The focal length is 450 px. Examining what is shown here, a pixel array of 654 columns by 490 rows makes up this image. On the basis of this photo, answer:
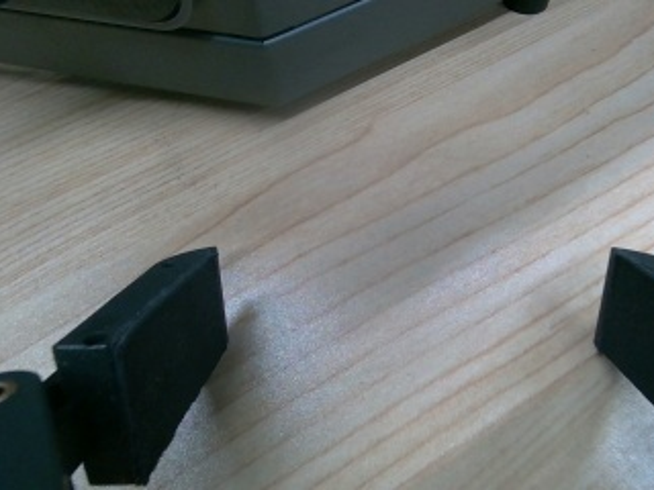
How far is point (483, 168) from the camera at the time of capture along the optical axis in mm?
135

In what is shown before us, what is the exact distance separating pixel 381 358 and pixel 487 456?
3.2 centimetres

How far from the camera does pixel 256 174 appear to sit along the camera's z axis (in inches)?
5.70

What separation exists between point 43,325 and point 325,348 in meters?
0.076

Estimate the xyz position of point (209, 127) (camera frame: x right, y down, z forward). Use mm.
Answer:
(-40, -41, 157)

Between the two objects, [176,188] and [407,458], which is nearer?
[407,458]

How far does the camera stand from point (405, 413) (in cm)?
10.3

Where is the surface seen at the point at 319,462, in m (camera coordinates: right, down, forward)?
(-0.001, 0.049, 0.100)

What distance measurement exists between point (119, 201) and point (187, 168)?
0.074ft

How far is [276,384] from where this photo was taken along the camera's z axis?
0.354 feet

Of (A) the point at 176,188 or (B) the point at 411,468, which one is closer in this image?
(B) the point at 411,468

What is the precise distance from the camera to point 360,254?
0.125 metres

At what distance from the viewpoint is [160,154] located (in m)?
0.153

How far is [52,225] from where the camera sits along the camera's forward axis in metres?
0.142

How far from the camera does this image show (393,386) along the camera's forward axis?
0.106 meters

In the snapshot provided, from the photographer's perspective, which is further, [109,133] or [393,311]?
[109,133]

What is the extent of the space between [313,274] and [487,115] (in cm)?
8.1
